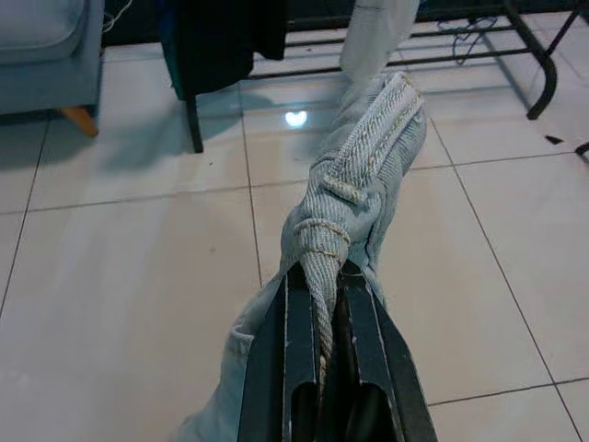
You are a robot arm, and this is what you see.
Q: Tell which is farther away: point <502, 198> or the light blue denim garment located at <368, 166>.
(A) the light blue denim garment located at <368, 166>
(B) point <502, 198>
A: B
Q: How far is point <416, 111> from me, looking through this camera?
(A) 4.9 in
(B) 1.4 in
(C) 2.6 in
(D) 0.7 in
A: A
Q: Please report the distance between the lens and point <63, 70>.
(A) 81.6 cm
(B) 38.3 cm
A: A
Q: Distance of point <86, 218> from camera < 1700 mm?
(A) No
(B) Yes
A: B
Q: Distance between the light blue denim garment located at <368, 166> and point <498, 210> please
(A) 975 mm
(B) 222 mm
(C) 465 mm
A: A
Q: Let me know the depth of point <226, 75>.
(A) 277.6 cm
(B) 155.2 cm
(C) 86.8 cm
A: C
